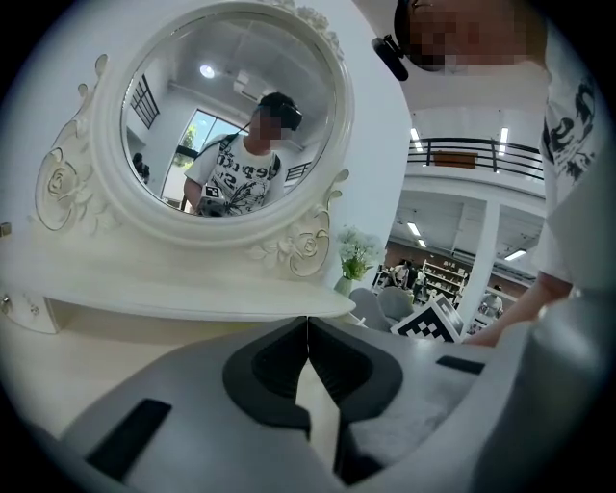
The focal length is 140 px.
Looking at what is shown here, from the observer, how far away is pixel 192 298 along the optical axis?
18.5 cm

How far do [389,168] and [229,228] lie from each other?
2.422ft

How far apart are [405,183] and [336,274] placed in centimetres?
303.9

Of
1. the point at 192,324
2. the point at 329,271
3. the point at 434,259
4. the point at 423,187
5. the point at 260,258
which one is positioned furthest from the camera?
the point at 434,259

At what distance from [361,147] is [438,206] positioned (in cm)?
336.1

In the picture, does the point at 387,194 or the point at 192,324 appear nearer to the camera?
the point at 192,324

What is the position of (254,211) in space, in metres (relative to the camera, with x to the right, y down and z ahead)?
(-0.100, -0.066, 0.260)

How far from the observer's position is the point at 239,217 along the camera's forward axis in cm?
24.1

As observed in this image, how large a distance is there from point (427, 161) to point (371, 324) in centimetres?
323.5

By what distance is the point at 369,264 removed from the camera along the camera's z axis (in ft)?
1.33

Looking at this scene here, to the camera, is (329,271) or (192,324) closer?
(192,324)

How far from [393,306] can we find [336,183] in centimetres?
125.2

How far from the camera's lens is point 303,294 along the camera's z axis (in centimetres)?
32.7

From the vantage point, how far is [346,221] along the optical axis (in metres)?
0.46

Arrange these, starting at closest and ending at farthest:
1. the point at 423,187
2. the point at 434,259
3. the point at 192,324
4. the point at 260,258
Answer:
the point at 192,324 → the point at 260,258 → the point at 423,187 → the point at 434,259

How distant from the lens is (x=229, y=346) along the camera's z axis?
0.06 meters

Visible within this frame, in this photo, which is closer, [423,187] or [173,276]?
[173,276]

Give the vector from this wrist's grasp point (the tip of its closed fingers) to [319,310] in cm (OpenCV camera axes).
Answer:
(1.3, 7.2, 16.0)

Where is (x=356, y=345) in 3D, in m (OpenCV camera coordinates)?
(0.025, 0.051, 0.065)

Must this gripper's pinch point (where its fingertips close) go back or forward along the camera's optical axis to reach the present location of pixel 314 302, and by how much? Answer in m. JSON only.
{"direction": "forward", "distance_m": 0.192}

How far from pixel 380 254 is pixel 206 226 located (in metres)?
0.43

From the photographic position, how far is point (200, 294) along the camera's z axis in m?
0.20

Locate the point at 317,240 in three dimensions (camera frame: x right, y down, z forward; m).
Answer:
(0.023, -0.016, 0.368)

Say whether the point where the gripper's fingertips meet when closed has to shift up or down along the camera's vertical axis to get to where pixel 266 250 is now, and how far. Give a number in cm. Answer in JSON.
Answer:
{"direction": "up", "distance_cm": 4.5}

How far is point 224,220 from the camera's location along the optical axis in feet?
0.74

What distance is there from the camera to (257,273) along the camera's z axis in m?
0.30

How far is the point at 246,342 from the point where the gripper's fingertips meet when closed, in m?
0.06
